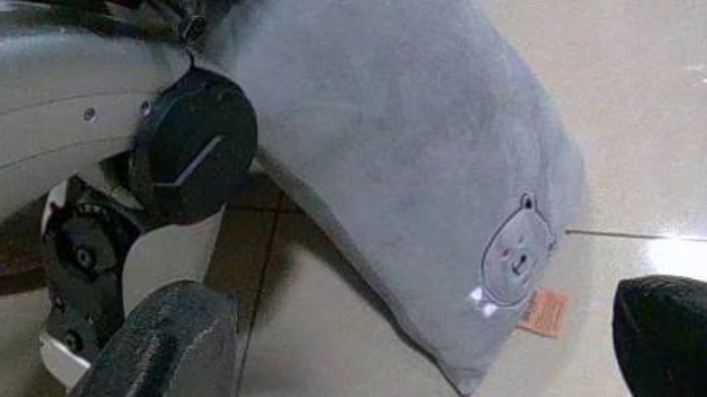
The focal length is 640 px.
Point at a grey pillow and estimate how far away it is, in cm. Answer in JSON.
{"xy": [409, 129], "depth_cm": 40.2}
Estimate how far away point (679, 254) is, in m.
0.542
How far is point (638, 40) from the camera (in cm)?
64.4
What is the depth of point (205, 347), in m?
0.080
